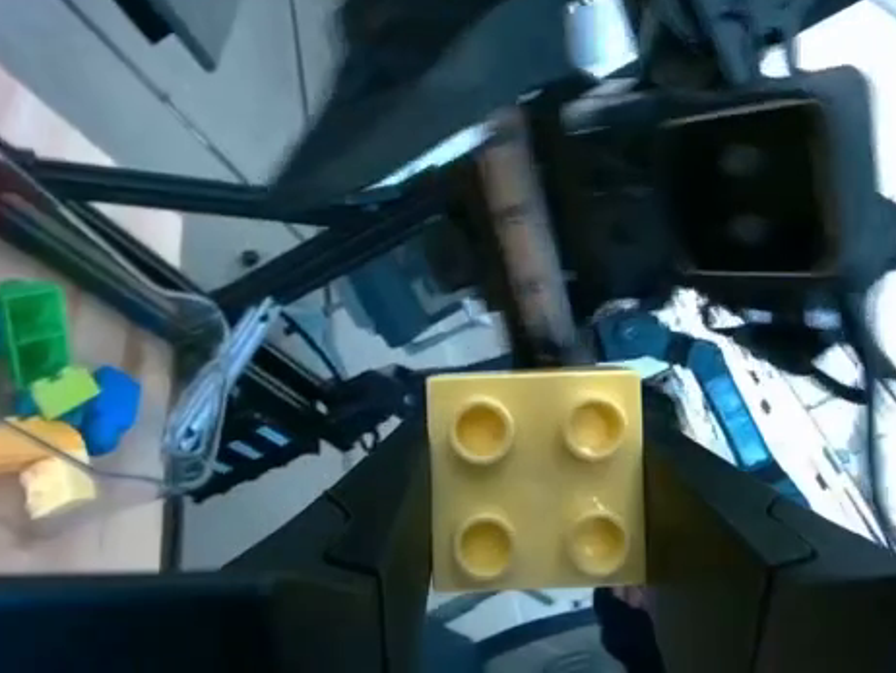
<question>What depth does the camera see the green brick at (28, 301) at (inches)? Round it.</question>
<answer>It's 16 in away.</answer>
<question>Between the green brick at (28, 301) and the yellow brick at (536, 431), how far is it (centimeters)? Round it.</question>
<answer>They're about 42 cm apart.</answer>
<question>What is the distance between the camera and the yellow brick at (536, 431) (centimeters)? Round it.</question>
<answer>Estimated at 9 cm.</answer>
